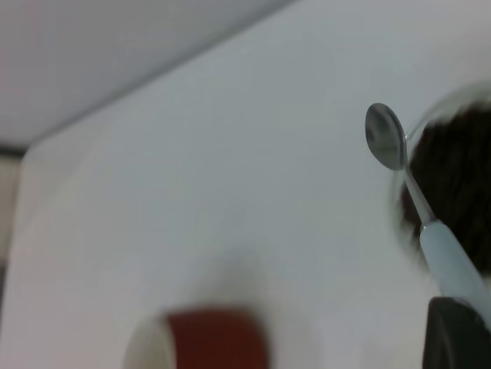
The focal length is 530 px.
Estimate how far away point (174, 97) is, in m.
0.59
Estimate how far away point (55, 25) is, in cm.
53.3
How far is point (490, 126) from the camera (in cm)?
24.1
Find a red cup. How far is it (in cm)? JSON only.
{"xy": [202, 352], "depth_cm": 38.2}
